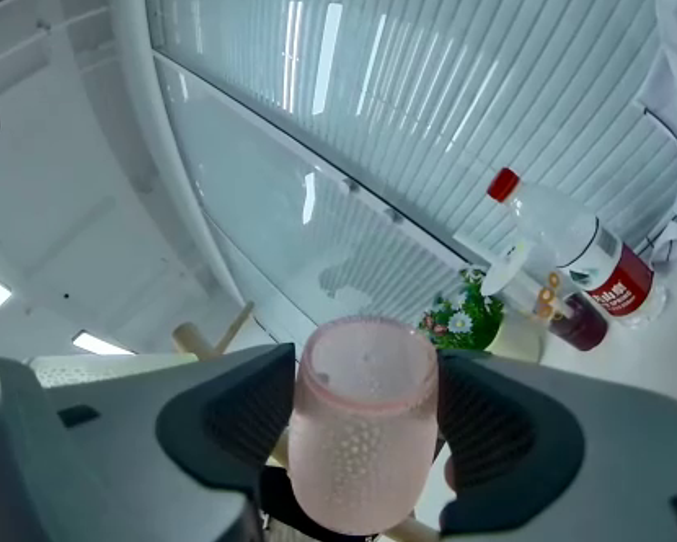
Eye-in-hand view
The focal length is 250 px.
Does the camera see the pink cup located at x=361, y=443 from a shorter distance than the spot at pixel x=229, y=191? yes
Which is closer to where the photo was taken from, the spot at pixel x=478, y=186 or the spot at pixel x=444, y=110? spot at pixel x=444, y=110
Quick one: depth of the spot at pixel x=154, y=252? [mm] 2797
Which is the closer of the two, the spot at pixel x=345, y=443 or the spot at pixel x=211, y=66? spot at pixel x=345, y=443
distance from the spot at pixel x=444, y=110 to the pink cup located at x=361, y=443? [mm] 369
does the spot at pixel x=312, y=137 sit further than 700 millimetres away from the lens no
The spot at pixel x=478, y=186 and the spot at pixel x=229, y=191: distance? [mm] 1031
